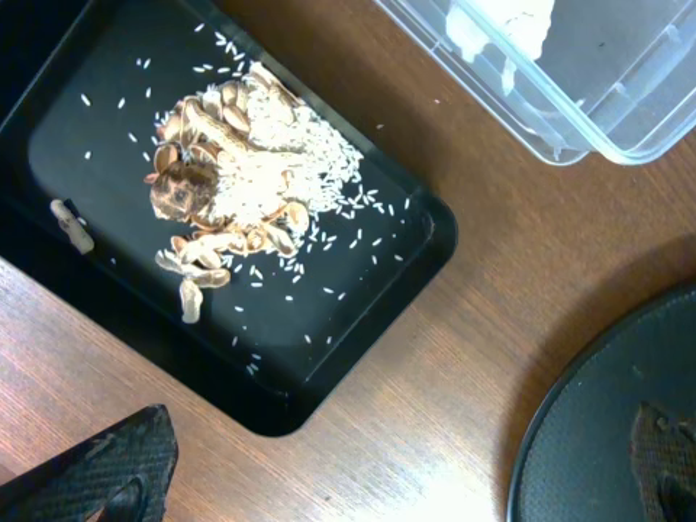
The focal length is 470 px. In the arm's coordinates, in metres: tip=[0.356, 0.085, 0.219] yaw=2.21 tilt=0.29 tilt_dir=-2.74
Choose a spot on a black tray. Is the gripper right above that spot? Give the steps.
Black tray: at (39, 58)
Going straight down, the gripper lands at: (383, 253)
Offset right in the picture ≈ -0.206 m
Offset up in the picture ≈ 0.121 m
Picture right, in the arm's axes = (cos(yaw), sin(yaw)) = (cos(2.21), sin(2.21)) = (-0.597, 0.803)
Picture up, in the arm's axes = (-sin(yaw), cos(yaw)) = (-0.803, -0.597)
Move = offset right · picture right + offset up · picture up = -0.206 · (-0.597, 0.803) + 0.121 · (-0.803, -0.597) = (0.026, -0.238) m
Target = tip + move = (0.356, 0.085) + (0.026, -0.238) = (0.382, -0.153) m
Distance to move = √(0.026² + (-0.238)²) = 0.239 m
Lined up (within 0.02 m)? 0.239 ≥ 0.02, so no
